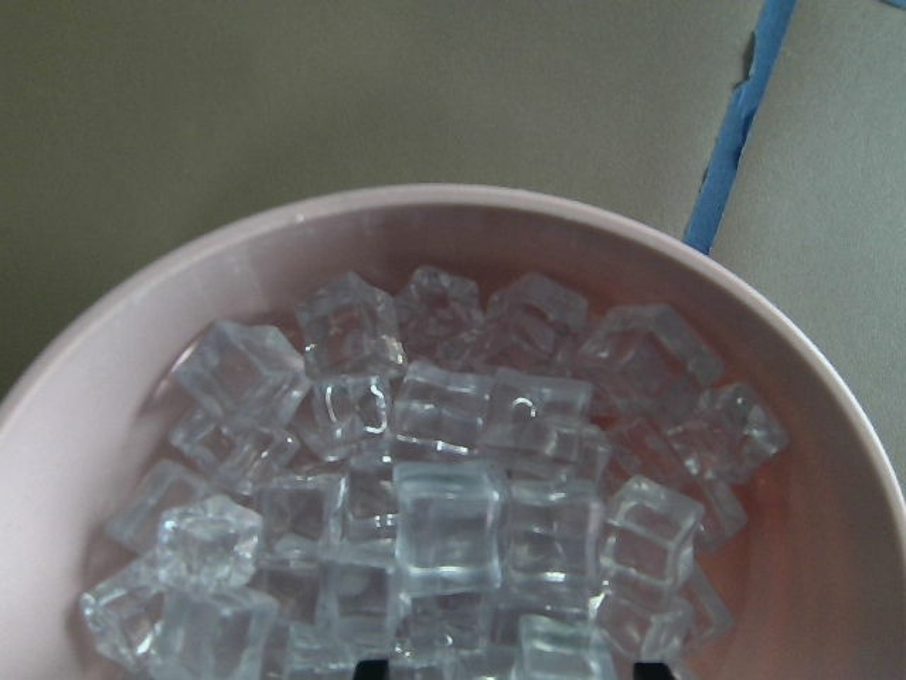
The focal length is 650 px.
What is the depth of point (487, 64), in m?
0.212
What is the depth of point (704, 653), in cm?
19.1
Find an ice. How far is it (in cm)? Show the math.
Position in the image: (347, 322)
Edges: (339, 276), (358, 374)
Size in pixels = sqrt((358 - 339)^2 + (374 - 276)^2) = 100 px
Actual size ≈ 2.6 cm
Depth = focal length * actual size / size in pixels = 650 * 2.6 / 100 = 16.9 cm
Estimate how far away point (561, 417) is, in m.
0.167
